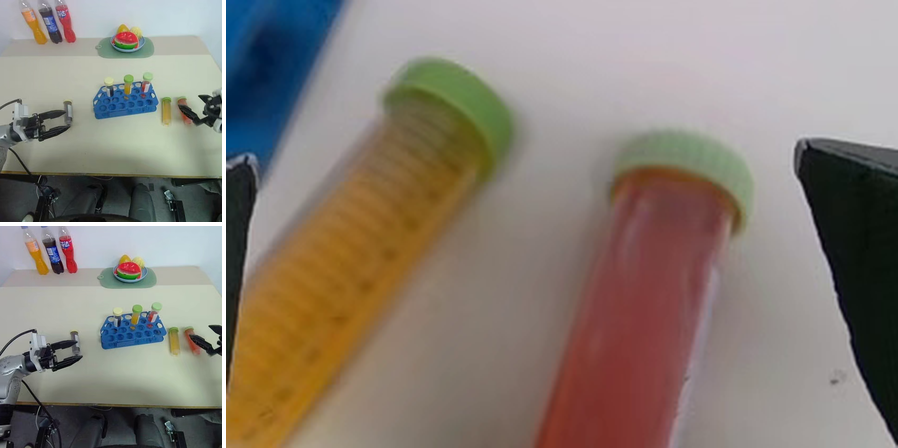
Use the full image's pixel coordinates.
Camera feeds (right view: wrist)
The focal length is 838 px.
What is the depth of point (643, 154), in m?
0.20
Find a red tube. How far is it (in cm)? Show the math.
Position in the image: (635, 318)
Edges: (575, 312), (697, 348)
Apparent size = √((697 - 575)² + (348 - 312)²) = 127 px
True size ≈ 2.6 cm
Depth = focal length · true size / apparent size = 838 · 2.6 / 127 = 17.2 cm
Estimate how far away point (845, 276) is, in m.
0.09
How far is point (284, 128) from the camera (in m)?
0.22
